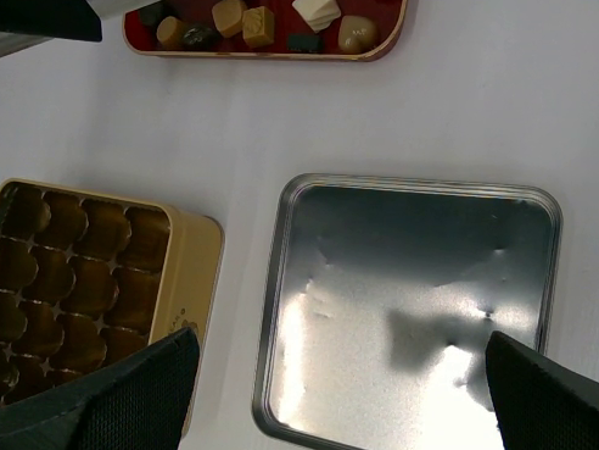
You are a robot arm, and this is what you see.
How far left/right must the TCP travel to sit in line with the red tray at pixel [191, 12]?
left: 12.6 centimetres
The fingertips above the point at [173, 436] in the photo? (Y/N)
Y
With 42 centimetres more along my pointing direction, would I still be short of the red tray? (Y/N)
N
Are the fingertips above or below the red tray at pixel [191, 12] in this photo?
below
